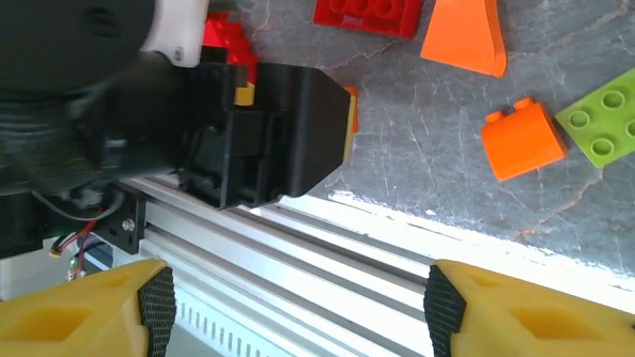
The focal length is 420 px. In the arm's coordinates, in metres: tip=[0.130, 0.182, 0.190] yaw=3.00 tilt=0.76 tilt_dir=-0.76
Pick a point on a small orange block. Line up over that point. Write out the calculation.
Small orange block: at (523, 140)
Going straight down, the gripper lands at: (495, 170)
Error right in the picture ≈ 0.018 m
Error up in the picture ≈ 0.020 m
Picture right, in the arm's axes = (cos(yaw), sin(yaw)) = (cos(3.00), sin(3.00)) = (-0.990, 0.141)
Picture up, in the arm's axes = (-sin(yaw), cos(yaw)) = (-0.141, -0.990)
Move = error right * picture right + error up * picture up = 0.018 * (-0.990, 0.141) + 0.020 * (-0.141, -0.990) = (-0.021, -0.017) m
New position = tip + move = (0.130, 0.182) + (-0.021, -0.017) = (0.109, 0.165) m
Distance to move = sqrt((-0.021)^2 + (-0.017)^2) = 0.027 m
Lined up before moving (within 0.02 m)? 0.027 >= 0.02, so no
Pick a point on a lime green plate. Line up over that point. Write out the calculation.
Lime green plate: at (603, 120)
Going straight down, the gripper lands at: (495, 170)
Error right in the picture ≈ 0.049 m
Error up in the picture ≈ 0.030 m
Picture right, in the arm's axes = (cos(yaw), sin(yaw)) = (cos(3.00), sin(3.00)) = (-0.990, 0.141)
Picture up, in the arm's axes = (-sin(yaw), cos(yaw)) = (-0.141, -0.990)
Move = error right * picture right + error up * picture up = 0.049 * (-0.990, 0.141) + 0.030 * (-0.141, -0.990) = (-0.053, -0.023) m
New position = tip + move = (0.130, 0.182) + (-0.053, -0.023) = (0.077, 0.159) m
Distance to move = sqrt((-0.053)^2 + (-0.023)^2) = 0.058 m
Lined up before moving (within 0.02 m)? 0.058 >= 0.02, so no
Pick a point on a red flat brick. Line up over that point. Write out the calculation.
Red flat brick: at (368, 6)
Going straight down, the gripper lands at: (495, 170)
Error right in the picture ≈ -0.072 m
Error up in the picture ≈ 0.099 m
Picture right, in the arm's axes = (cos(yaw), sin(yaw)) = (cos(3.00), sin(3.00)) = (-0.990, 0.141)
Picture up, in the arm's axes = (-sin(yaw), cos(yaw)) = (-0.141, -0.990)
Move = error right * picture right + error up * picture up = -0.072 * (-0.990, 0.141) + 0.099 * (-0.141, -0.990) = (0.057, -0.108) m
New position = tip + move = (0.130, 0.182) + (0.057, -0.108) = (0.187, 0.074) m
Distance to move = sqrt(0.057^2 + (-0.108)^2) = 0.122 m
Lined up before moving (within 0.02 m)? 0.122 >= 0.02, so no
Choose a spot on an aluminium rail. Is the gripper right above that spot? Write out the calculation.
Aluminium rail: at (378, 262)
Going straight down, the gripper lands at: (495, 170)
Error right in the picture ≈ -0.073 m
Error up in the picture ≈ -0.070 m
Picture right, in the arm's axes = (cos(yaw), sin(yaw)) = (cos(3.00), sin(3.00)) = (-0.990, 0.141)
Picture up, in the arm's axes = (-sin(yaw), cos(yaw)) = (-0.141, -0.990)
Move = error right * picture right + error up * picture up = -0.073 * (-0.990, 0.141) + (-0.070) * (-0.141, -0.990) = (0.082, 0.059) m
New position = tip + move = (0.130, 0.182) + (0.082, 0.059) = (0.212, 0.241) m
Distance to move = sqrt(0.082^2 + 0.059^2) = 0.101 m
Lined up (within 0.02 m)? 0.101 >= 0.02, so no
